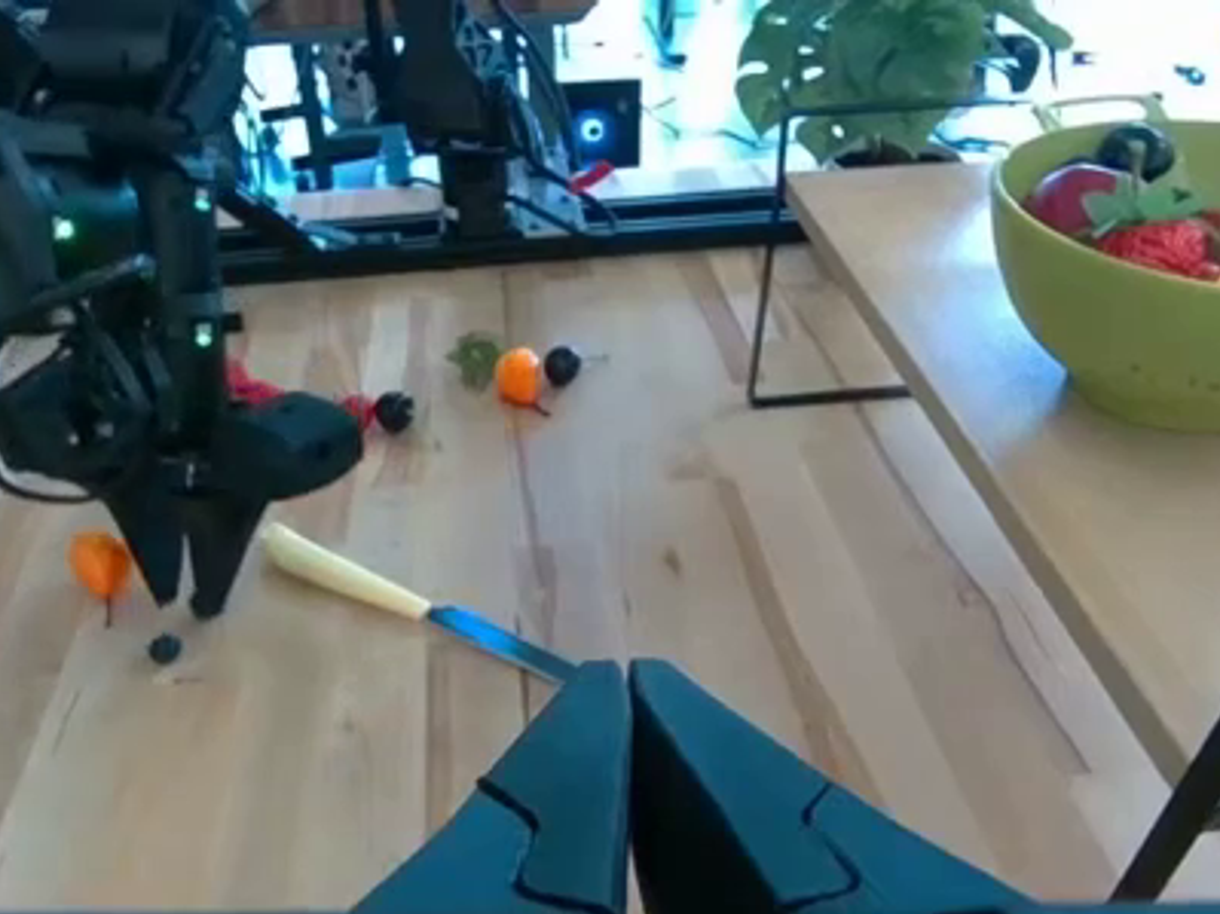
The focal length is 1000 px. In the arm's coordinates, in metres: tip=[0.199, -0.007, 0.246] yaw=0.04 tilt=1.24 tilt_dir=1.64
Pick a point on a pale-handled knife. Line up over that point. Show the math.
Pale-handled knife: at (386, 597)
Spot straight below the gripper: below the picture
Gap right in the picture: about -0.110 m
Gap up in the picture: about 0.294 m
Picture right, in the arm's axes = (cos(yaw), sin(yaw)) = (cos(0.04), sin(0.04)) = (0.999, 0.040)
Picture up, in the arm's axes = (-sin(yaw), cos(yaw)) = (-0.040, 0.999)
Move = gap right * picture right + gap up * picture up = -0.110 * (0.999, 0.040) + 0.294 * (-0.040, 0.999) = (-0.122, 0.289) m
Target = tip + move = (0.199, -0.007) + (-0.122, 0.289) = (0.077, 0.282) m
Length of the move = sqrt((-0.122)^2 + 0.289^2) = 0.314 m
Lined up before the move (within 0.02 m)? 0.314 >= 0.02, so no
